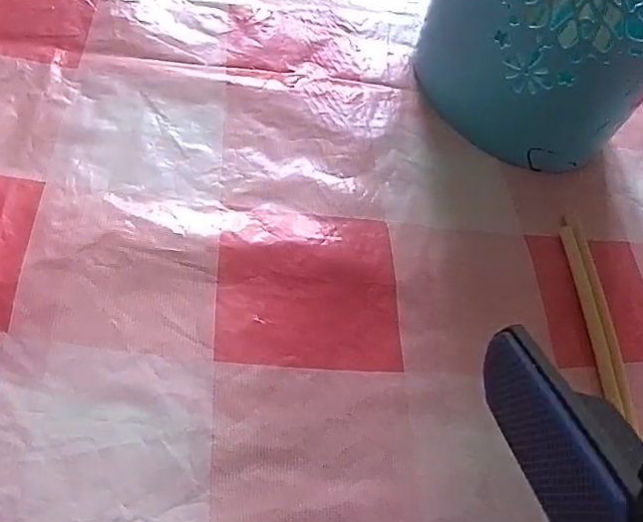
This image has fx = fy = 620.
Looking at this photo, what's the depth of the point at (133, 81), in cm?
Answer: ~21.3 cm
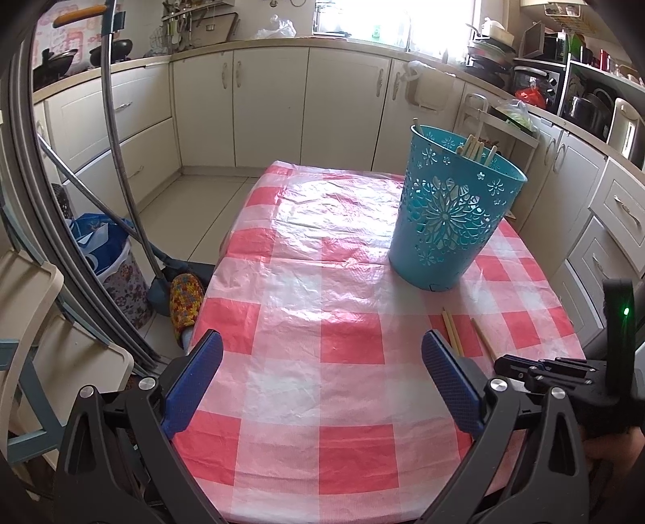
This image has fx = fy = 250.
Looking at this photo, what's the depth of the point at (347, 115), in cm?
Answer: ~102.4 cm
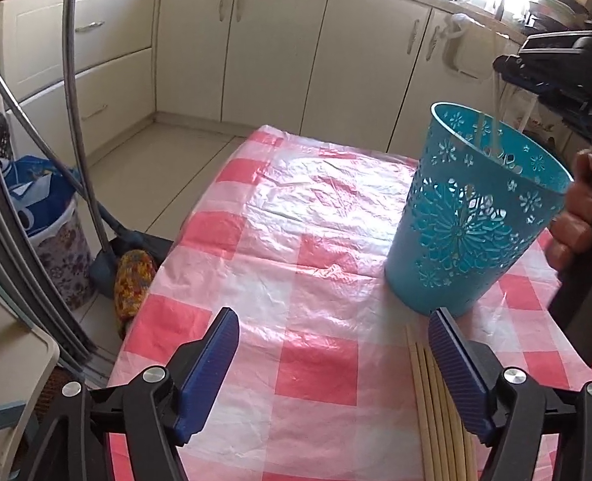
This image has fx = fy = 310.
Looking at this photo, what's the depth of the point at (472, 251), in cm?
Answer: ~19.4 cm
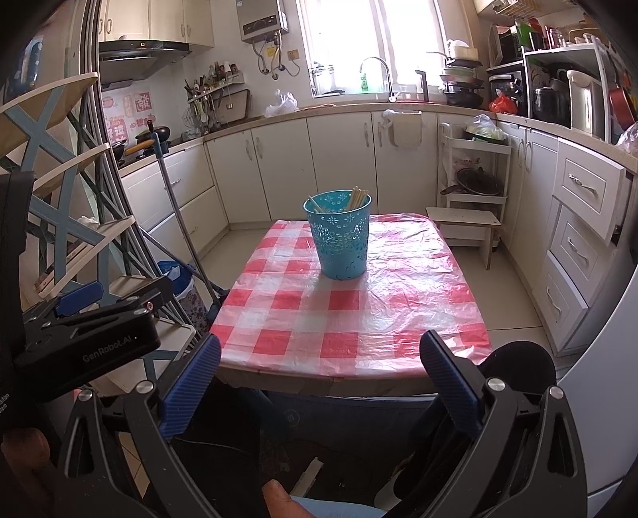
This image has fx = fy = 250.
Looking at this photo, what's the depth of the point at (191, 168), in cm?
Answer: ~135.0 cm
